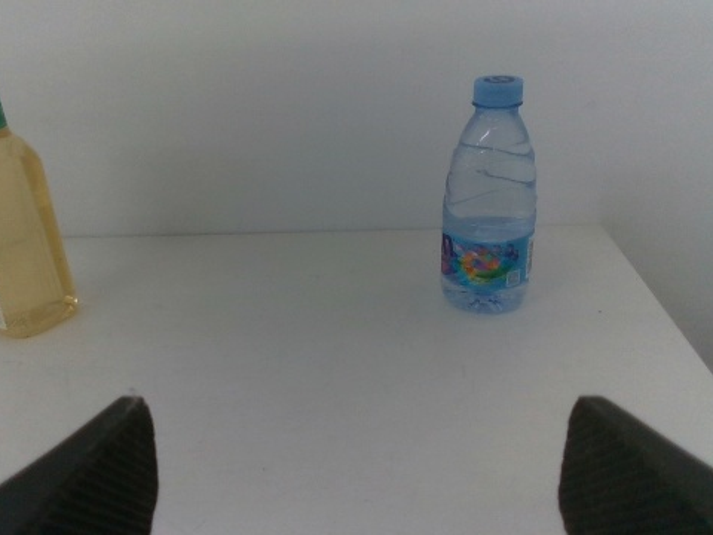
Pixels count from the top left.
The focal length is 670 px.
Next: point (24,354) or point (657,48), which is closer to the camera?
point (24,354)
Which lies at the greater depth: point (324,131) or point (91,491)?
point (324,131)
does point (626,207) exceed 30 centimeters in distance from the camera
yes
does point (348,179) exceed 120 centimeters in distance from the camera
no
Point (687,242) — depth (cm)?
around 64.9 centimeters
